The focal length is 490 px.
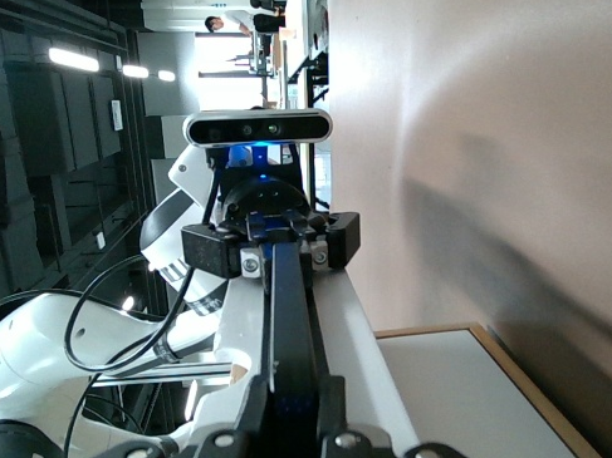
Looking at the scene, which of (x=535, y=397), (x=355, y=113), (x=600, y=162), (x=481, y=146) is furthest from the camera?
(x=355, y=113)

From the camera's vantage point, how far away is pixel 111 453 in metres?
0.115

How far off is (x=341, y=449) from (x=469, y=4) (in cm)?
42.3

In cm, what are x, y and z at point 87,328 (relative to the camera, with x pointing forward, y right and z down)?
(55.2, -24.2, 11.0)

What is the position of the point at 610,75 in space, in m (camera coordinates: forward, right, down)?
(0.250, 0.163, -0.082)

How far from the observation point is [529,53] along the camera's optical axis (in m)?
0.331

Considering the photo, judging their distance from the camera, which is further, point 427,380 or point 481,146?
point 481,146

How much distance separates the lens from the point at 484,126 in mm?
410

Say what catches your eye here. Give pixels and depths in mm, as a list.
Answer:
- bar [285,320]: 176 mm

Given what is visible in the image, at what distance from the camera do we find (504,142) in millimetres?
376

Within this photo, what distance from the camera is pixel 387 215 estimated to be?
0.782m

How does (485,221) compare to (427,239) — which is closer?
(485,221)

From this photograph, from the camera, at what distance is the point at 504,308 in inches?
15.48

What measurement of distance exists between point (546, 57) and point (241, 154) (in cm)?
21.6

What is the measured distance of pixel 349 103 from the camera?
109.1cm

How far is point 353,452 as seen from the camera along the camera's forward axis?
113mm

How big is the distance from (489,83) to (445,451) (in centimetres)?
35.7

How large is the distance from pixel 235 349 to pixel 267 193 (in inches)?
5.26
